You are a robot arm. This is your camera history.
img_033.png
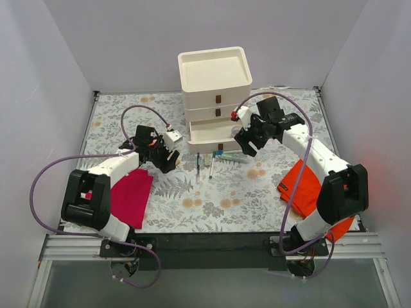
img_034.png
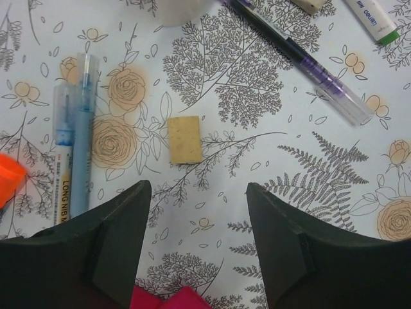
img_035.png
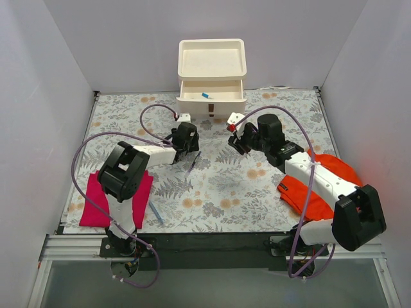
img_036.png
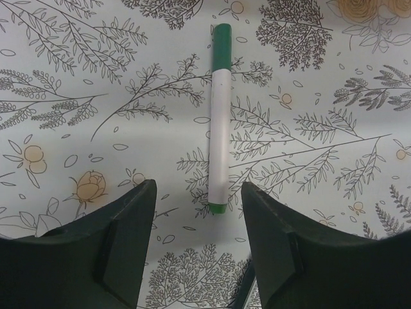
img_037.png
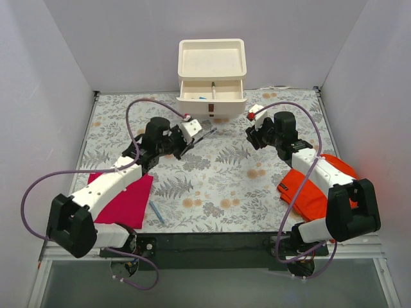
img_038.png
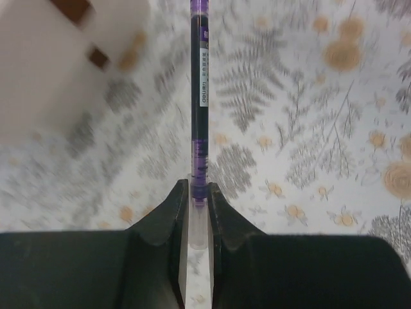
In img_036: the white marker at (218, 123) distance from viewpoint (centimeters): 16.6
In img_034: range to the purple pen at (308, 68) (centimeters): 17.5
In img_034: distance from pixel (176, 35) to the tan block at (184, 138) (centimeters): 7.3
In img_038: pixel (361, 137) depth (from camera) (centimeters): 30.4
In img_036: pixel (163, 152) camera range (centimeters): 16.4
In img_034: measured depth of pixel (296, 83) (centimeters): 18.4
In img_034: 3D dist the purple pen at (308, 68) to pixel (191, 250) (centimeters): 16.1
